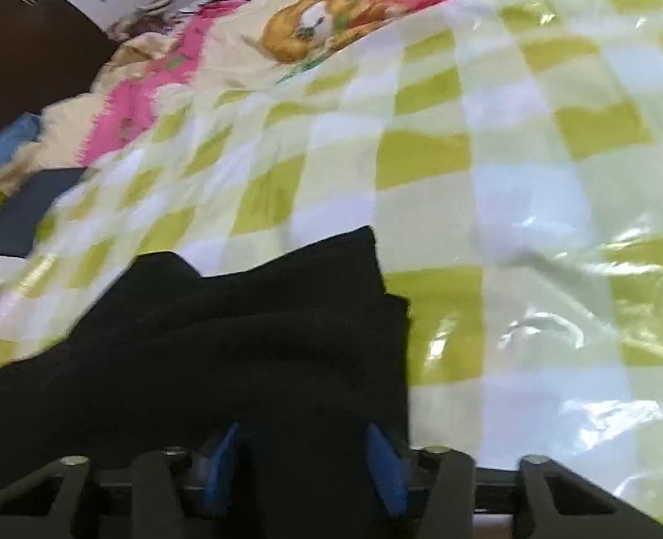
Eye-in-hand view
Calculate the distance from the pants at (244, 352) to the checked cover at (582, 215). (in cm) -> About 15.7 cm.
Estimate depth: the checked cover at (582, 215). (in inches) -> About 7.2 in.
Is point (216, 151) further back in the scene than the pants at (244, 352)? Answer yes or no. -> Yes.
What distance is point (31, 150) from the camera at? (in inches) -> About 28.1 in.
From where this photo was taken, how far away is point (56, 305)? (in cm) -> About 39.1 cm.
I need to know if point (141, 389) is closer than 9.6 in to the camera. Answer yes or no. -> Yes.
